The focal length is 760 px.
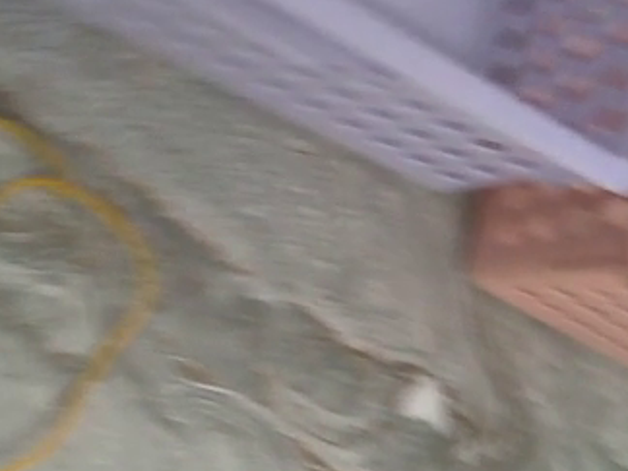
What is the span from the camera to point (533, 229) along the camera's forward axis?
0.267 m

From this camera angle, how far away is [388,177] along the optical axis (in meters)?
0.281

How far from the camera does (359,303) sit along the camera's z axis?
0.879 ft

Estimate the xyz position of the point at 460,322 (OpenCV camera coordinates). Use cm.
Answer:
(5.5, 3.3, 29.2)

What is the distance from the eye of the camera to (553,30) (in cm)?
27.7

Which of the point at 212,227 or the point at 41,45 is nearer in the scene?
the point at 41,45

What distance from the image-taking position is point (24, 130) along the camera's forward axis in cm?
21.0

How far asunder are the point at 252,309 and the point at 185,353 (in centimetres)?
2.8

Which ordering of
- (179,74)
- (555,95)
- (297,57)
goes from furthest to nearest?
(555,95)
(179,74)
(297,57)

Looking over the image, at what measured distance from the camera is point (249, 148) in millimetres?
250

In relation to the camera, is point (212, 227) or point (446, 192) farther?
point (446, 192)

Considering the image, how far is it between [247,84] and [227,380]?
0.302ft

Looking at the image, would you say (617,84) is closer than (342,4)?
No

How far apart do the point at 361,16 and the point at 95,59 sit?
0.090 metres

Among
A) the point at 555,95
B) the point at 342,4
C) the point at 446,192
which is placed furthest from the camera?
the point at 446,192

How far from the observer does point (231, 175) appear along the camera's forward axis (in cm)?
24.6

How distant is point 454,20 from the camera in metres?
0.304

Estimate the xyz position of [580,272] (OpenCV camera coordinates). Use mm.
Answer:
(82, 12, 243)

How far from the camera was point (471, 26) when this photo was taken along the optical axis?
0.307 metres

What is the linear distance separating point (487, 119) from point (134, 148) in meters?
0.102

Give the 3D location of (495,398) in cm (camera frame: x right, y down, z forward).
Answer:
(7.0, 6.3, 29.9)

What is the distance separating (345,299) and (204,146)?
72 millimetres

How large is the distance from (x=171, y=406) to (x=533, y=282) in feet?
0.426
